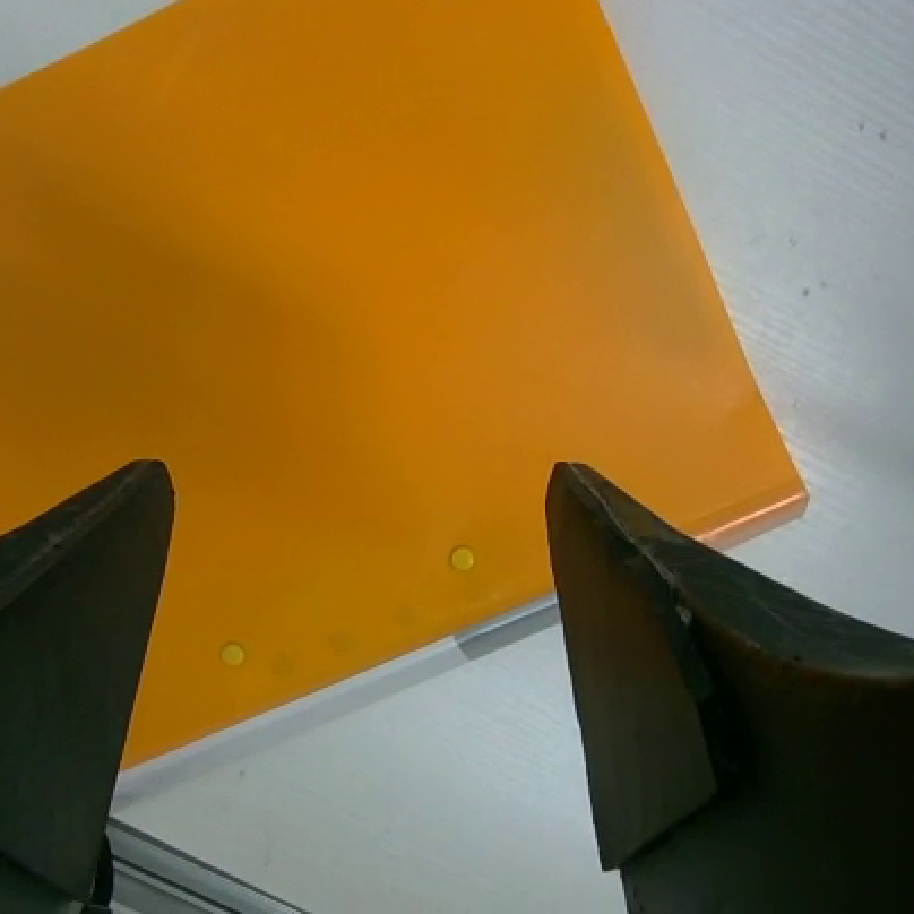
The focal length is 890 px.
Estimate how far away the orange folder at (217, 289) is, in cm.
30.0
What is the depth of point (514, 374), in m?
0.297
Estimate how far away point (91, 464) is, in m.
0.305
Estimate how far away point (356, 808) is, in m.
0.327
